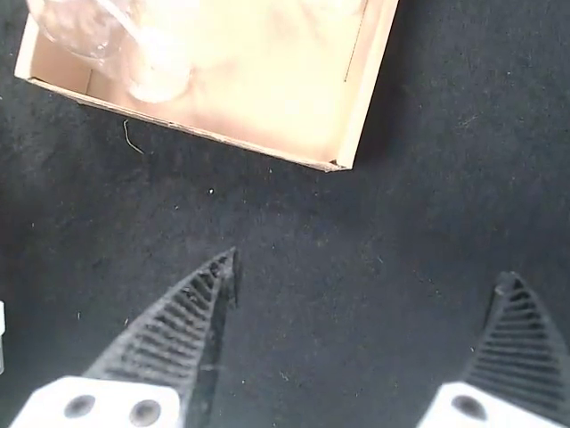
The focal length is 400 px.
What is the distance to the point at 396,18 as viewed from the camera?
231 mm

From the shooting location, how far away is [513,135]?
235mm

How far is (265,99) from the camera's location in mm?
232

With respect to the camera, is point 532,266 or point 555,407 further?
point 532,266

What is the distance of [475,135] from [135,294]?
21.9 centimetres

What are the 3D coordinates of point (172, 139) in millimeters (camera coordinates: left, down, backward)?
(62, -40, -234)

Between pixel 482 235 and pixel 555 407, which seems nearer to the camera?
pixel 555 407

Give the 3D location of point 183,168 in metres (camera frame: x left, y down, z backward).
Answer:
(0.056, -0.024, -0.235)

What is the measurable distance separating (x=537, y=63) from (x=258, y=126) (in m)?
0.16

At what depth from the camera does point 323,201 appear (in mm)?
236

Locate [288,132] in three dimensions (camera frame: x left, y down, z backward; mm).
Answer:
(-4, -44, -233)

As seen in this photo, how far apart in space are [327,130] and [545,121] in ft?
0.41

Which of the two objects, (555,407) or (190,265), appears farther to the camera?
(190,265)

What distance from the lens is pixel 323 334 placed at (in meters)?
0.24

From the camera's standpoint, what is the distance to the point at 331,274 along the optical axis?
0.782 feet

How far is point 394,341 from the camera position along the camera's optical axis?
0.789 feet

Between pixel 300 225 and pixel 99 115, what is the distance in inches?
5.20

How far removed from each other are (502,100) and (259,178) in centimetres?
14.7

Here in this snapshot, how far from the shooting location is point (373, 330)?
0.24 m

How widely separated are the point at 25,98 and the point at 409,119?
22.1 centimetres

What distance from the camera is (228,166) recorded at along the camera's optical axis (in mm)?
235
